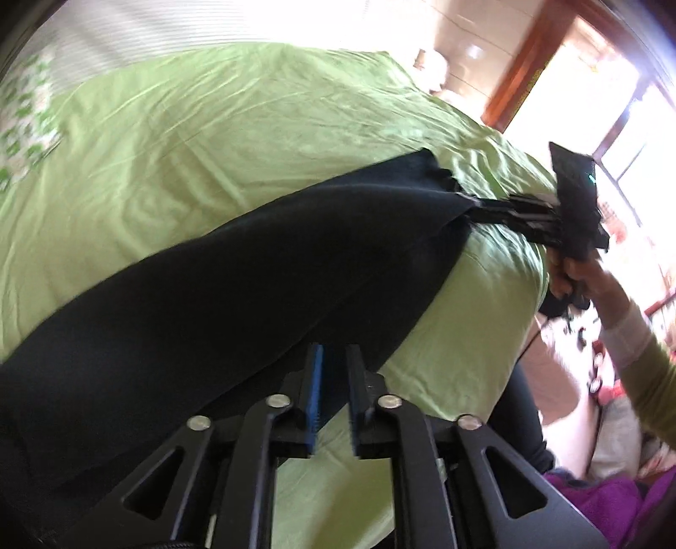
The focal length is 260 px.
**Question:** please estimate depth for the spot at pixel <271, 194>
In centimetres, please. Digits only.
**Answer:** 21.6

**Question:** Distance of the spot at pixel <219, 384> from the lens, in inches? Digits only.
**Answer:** 5.1

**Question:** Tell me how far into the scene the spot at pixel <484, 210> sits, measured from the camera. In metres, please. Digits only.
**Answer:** 0.234

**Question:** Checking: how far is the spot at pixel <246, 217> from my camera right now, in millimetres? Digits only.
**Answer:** 180

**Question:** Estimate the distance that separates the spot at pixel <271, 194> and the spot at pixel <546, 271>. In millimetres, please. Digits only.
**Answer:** 365

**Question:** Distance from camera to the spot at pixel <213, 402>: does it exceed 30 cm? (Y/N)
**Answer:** N.

